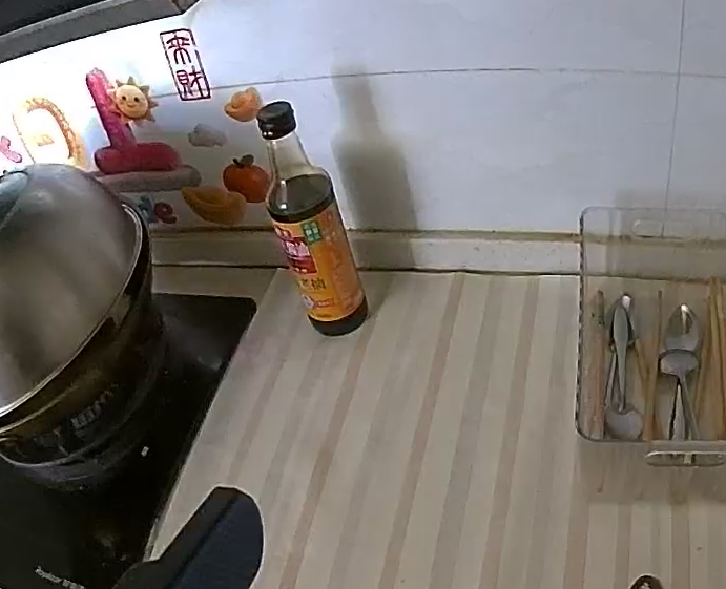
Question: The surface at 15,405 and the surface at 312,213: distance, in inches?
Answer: approximately 12.3 inches

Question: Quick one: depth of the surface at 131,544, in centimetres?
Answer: approximately 54.1 centimetres

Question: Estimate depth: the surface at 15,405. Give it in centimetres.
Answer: approximately 49.0 centimetres

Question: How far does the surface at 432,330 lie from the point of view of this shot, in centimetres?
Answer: approximately 64.4 centimetres

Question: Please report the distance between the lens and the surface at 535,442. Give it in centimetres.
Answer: approximately 52.7 centimetres

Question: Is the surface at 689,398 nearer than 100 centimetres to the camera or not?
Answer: yes

